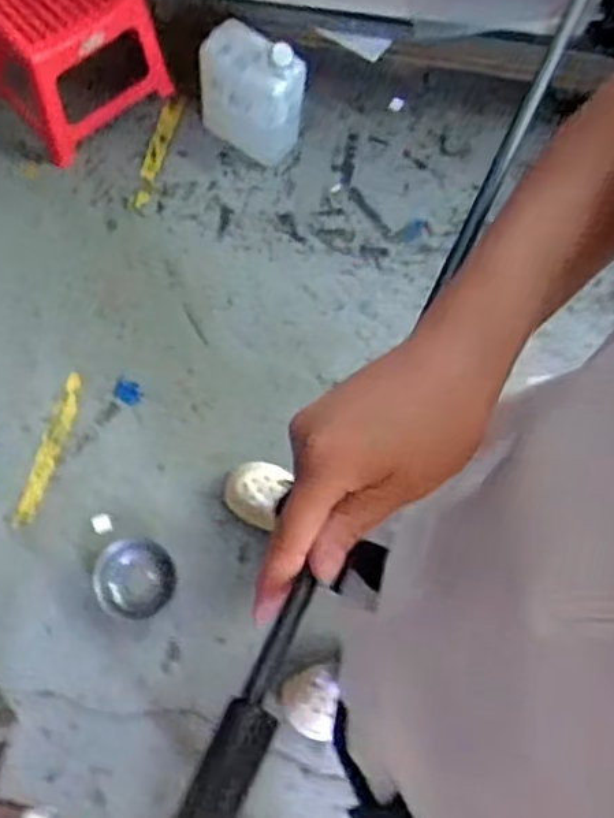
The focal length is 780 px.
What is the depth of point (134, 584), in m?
1.35
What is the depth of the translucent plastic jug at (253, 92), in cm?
154.0
